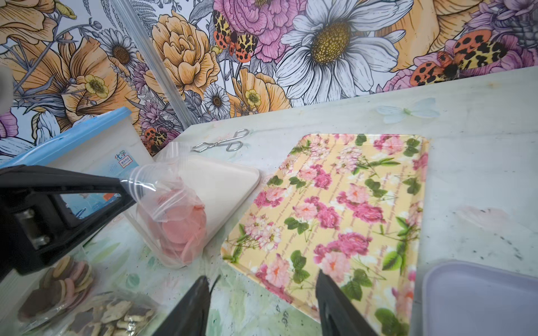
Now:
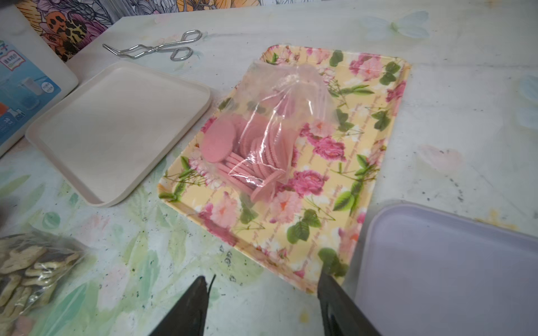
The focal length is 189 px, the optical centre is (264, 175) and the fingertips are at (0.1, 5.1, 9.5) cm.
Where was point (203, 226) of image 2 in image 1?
[261, 284]
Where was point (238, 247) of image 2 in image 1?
[296, 305]
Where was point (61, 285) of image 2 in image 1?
out of view
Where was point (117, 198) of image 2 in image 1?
[188, 260]
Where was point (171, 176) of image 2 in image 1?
[231, 241]
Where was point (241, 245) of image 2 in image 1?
[298, 304]
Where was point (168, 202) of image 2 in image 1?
[230, 262]
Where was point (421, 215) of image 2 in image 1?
[477, 274]
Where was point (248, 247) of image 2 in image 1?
[304, 306]
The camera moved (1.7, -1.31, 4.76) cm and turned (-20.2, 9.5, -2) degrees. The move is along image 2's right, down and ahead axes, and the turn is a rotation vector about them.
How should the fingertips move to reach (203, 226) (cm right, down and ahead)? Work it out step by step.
Match in image 1: (261, 284)
Lens distortion: small
Without the rotation = (261, 284) rotated by (20.2, -9.5, 2) degrees = (229, 208)
Disparity in x = 229 - 203 = 26 px
Pixels from centre = 229 - 264 = -35 px
Depth = (focal length × move right - pixels from centre × move ahead) / disparity = (189 × 1.7 - (-35) × 4.76) / 26 = (321.3 - (-166.6)) / 26 = 487.9 / 26 = 18.8 cm
Right of the camera ≈ -6.1 cm
Down from the camera ≈ 4.8 cm
From the fingertips = (right, down, depth) - fingertips = (-6.1, 4.8, 18.8) - (0.1, 5.1, 9.5) = (-6.2, -0.3, 9.3) cm
Between the fingers? no
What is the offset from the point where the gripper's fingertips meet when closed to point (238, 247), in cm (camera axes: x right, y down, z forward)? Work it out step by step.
Match in image 1: (296, 305)
Lens distortion: small, but non-square pixels can throw off triangulation
Depth ≈ 16.8 cm
Right of the camera ≈ -2.3 cm
Down from the camera ≈ 6.0 cm
From the fingertips = (right, down, depth) - fingertips = (-2.3, 6.0, 16.8) - (0.1, 5.1, 9.5) = (-2.4, 0.9, 7.3) cm
Between the fingers? no
